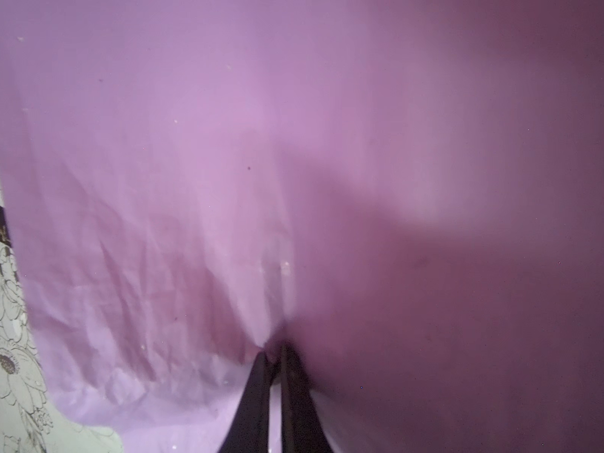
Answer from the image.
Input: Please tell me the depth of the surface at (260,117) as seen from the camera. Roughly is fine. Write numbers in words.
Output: seven centimetres
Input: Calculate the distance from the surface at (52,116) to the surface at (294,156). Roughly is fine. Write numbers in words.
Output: ten centimetres
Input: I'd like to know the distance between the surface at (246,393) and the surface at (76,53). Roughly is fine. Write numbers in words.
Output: twelve centimetres
